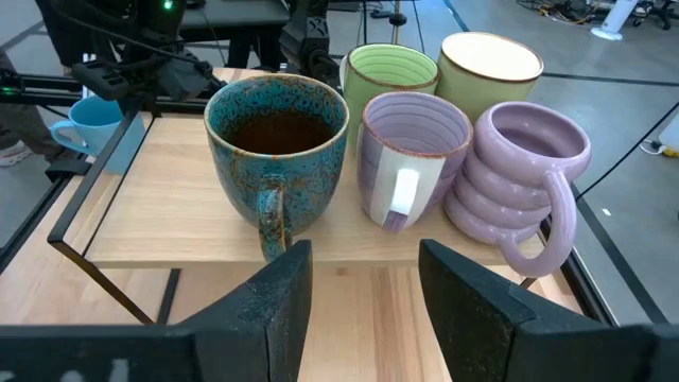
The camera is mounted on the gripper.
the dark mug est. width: 0.101 m
